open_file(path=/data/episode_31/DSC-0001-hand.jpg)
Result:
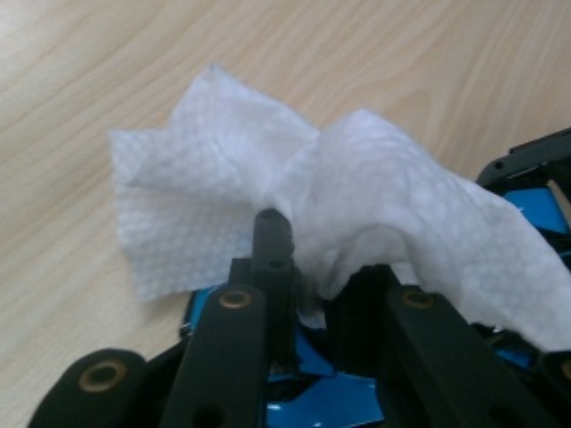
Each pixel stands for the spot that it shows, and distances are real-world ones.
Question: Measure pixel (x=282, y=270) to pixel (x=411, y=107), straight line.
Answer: 145 mm

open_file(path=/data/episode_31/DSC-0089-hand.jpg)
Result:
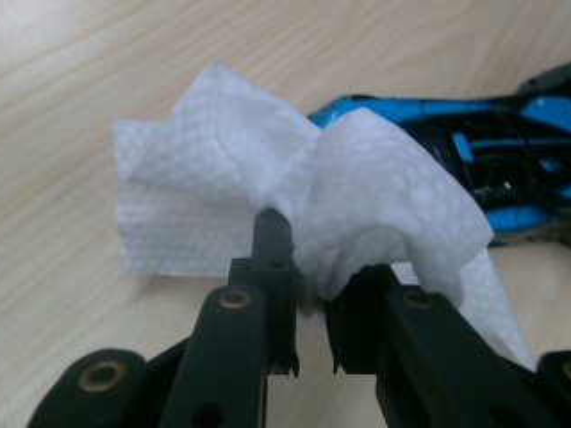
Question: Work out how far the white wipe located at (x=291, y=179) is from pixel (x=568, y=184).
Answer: 134 mm

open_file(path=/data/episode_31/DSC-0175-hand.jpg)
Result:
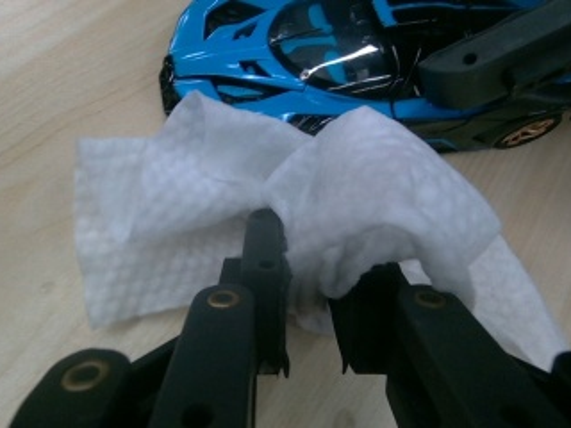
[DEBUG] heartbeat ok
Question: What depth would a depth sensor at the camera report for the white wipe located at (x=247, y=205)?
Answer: 82 mm

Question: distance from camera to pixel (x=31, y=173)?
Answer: 107 mm

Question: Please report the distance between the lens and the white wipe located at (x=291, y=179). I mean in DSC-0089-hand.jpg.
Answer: 92 mm

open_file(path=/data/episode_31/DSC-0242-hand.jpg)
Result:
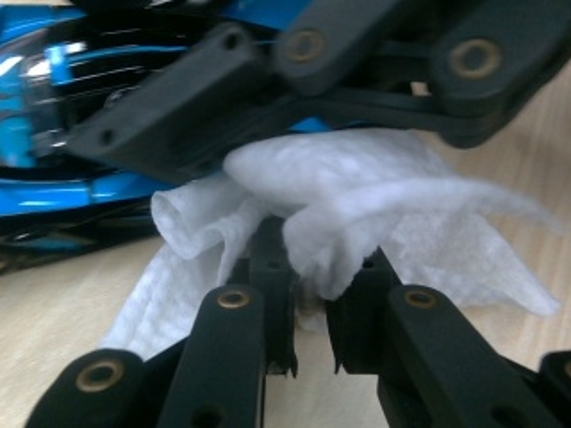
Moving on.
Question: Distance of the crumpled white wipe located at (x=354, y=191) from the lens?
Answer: 67 mm

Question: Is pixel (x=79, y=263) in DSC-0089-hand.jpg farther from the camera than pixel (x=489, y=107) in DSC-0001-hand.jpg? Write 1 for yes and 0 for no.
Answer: 0

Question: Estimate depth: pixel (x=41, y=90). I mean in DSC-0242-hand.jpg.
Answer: 83 mm

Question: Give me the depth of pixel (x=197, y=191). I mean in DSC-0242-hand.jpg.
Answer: 78 mm

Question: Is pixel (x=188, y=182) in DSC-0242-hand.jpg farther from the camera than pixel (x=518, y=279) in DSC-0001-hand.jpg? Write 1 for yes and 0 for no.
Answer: 0

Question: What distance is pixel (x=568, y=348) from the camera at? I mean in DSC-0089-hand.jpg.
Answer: 164 mm

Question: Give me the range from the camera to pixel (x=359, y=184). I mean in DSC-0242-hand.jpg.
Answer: 68 mm

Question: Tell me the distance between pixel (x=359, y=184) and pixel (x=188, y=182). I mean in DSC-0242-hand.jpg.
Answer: 32 mm

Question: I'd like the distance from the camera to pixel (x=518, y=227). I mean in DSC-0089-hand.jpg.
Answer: 154 mm

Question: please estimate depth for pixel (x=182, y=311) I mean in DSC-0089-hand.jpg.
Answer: 136 mm

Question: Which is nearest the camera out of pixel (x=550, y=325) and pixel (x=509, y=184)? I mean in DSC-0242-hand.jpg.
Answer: pixel (x=550, y=325)

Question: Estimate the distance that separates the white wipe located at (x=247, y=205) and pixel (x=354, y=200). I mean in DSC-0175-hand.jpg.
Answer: 25 mm

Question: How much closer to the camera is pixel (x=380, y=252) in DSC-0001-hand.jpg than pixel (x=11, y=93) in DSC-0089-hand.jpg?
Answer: 74 mm

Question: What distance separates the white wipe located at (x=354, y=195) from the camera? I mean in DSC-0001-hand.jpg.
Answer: 83 mm

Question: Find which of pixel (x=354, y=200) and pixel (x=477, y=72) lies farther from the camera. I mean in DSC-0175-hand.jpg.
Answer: pixel (x=477, y=72)

